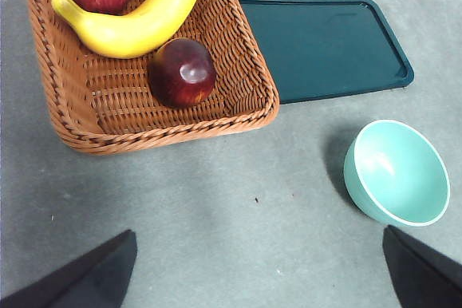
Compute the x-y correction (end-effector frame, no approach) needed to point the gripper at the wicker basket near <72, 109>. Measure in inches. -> left by 5.9 / up by 0.0
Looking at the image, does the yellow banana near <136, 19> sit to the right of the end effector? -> No.
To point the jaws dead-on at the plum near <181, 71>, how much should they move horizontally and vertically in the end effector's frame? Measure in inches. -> left by 2.8 / up by 0.9
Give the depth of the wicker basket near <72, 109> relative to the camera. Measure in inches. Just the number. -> 11.2
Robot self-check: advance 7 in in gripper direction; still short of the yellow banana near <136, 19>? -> Yes.
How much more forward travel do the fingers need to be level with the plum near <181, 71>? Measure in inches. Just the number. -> 8.7
